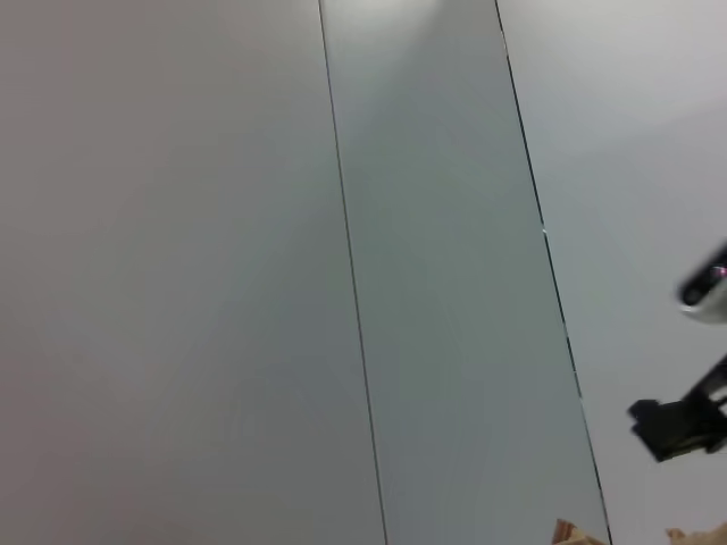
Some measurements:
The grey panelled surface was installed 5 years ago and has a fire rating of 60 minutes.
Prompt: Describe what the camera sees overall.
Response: Most of the view is a plain, pale grey surface split into tall panels by two thin, slanting dark lines. Blurry black and white parts stick in from the right edge, and small tan, papery-looking pieces show along the bottom.

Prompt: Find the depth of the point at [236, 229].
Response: Roughly 0.578 metres

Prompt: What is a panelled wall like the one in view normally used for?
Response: It is normally used to close off or divide a space.

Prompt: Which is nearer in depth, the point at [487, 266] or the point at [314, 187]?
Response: The point at [314, 187]

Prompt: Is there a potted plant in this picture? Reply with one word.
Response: No

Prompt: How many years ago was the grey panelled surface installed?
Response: It was installed 5 years ago.

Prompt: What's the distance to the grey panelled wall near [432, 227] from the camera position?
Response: Roughly 0.775 metres

